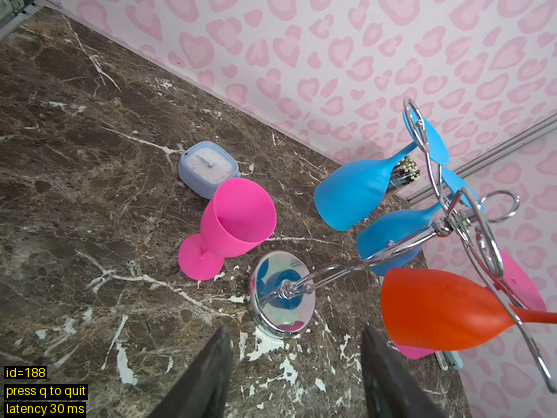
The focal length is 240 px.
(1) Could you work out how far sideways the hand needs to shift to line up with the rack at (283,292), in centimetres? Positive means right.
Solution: -1.6
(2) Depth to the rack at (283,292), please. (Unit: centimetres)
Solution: 43.1
